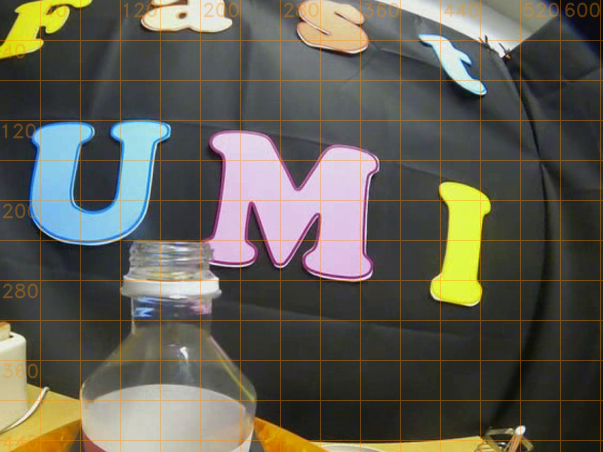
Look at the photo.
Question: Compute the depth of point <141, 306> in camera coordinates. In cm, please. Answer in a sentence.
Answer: The scene depth at point <141, 306> is 9.5 cm.

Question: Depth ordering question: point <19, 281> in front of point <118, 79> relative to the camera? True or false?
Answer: True

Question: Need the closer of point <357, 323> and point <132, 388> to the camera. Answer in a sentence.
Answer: Between point <357, 323> and point <132, 388>, the lens is nearest to point <132, 388>.

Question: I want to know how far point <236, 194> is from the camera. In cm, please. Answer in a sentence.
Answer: Point <236, 194> lies at roughly 67.0 cm from the camera.

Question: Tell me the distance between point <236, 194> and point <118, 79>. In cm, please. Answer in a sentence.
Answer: The distance separating point <236, 194> and point <118, 79> is roughly 44.0 cm.

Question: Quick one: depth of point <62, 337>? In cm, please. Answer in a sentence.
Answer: As far as I can tell, point <62, 337> is 55.2 cm from the camera.

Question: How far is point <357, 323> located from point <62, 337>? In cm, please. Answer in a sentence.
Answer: Going straight from point <357, 323> to point <62, 337> covers 60.5 cm.

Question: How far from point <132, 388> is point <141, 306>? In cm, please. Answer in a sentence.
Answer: The straight-line distance between point <141, 306> and point <132, 388> is 2.9 cm.

